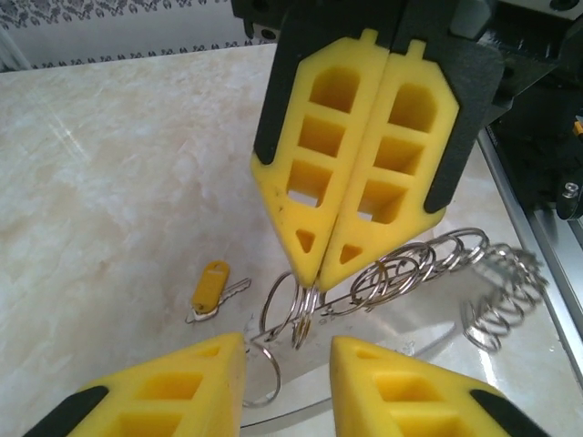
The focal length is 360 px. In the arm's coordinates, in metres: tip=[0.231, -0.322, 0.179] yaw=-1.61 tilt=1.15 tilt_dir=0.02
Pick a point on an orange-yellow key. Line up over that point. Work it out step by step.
Orange-yellow key: at (211, 287)
Going straight down, the gripper lands: below the picture
Gap right in the picture ≈ -0.084 m
Gap up in the picture ≈ 0.112 m
Picture right, in the arm's axes = (cos(yaw), sin(yaw)) = (cos(-1.61), sin(-1.61)) = (-0.039, -0.999)
Picture up, in the arm's axes = (-sin(yaw), cos(yaw)) = (0.999, -0.039)
Move = gap right × picture right + gap up × picture up = -0.084 × (-0.039, -0.999) + 0.112 × (0.999, -0.039) = (0.115, 0.080) m
New position = tip + move = (0.231, -0.322) + (0.115, 0.080) = (0.346, -0.242) m
Length of the move = √(0.115² + 0.080²) = 0.140 m
Already lined up (within 0.02 m)? 0.140 ≥ 0.02, so no
